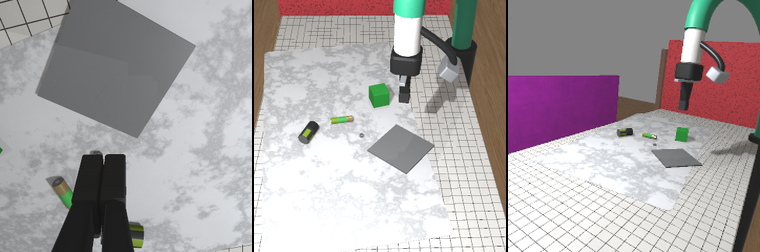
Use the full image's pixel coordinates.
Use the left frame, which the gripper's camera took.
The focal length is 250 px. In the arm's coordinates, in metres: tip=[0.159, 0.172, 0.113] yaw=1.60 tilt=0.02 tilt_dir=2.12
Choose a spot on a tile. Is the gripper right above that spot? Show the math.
Tile: pixel (112, 63)
Going straight down, the gripper lands at: (113, 72)
Offset right in the picture: about 0.000 m
Offset up in the picture: about 0.009 m
Picture right, in the arm's axes = (cos(yaw), sin(yaw)) = (cos(1.60), sin(1.60)) = (-0.029, 1.000)
Picture up, in the arm's axes = (-sin(yaw), cos(yaw)) = (-1.000, -0.029)
Move = offset right * picture right + offset up * picture up = 0.000 * (-0.029, 1.000) + 0.009 * (-1.000, -0.029) = (-0.009, 0.000) m
Goal = tip + move = (0.159, 0.172) + (-0.009, 0.000) = (0.150, 0.172) m
Distance to move = sqrt((-0.009)^2 + 0.000^2) = 0.009 m
Lined up (within 0.02 m)? 0.009 < 0.02, so yes
